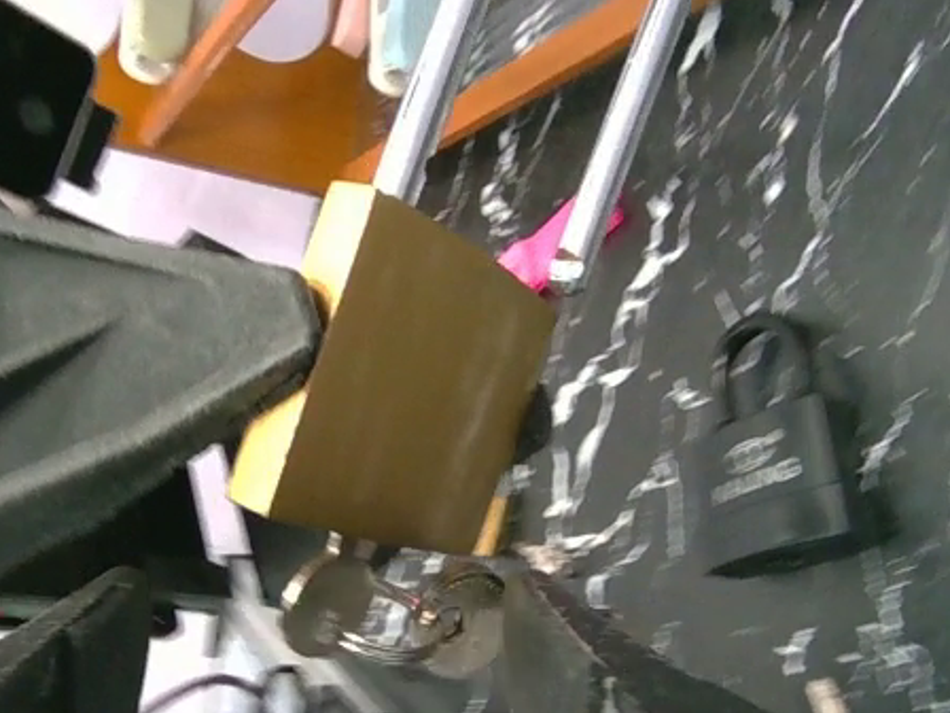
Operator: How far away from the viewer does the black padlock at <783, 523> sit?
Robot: ~0.28 m.
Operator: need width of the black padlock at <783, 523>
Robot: ~0.05 m.
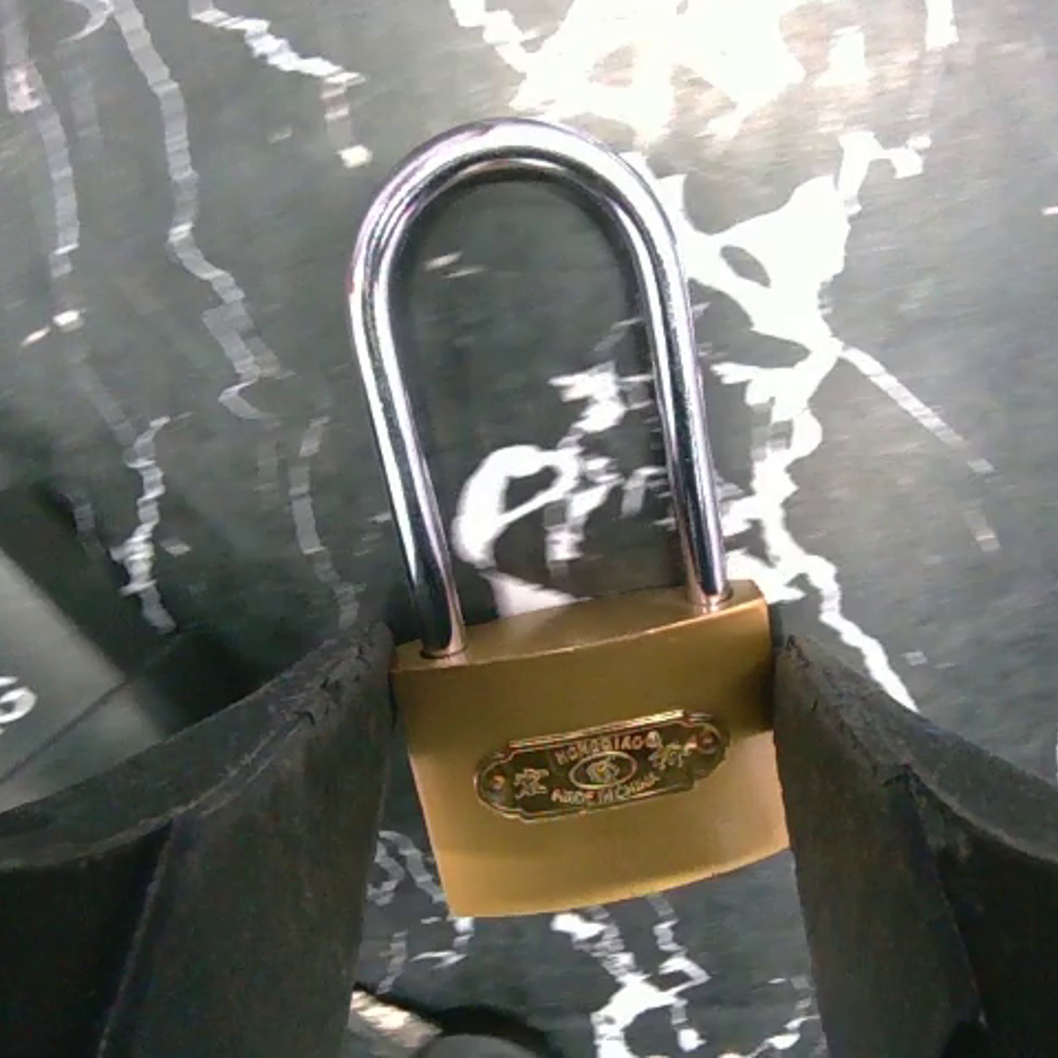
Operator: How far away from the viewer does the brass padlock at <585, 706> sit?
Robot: ~0.14 m.
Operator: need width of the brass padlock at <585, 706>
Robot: ~0.05 m.
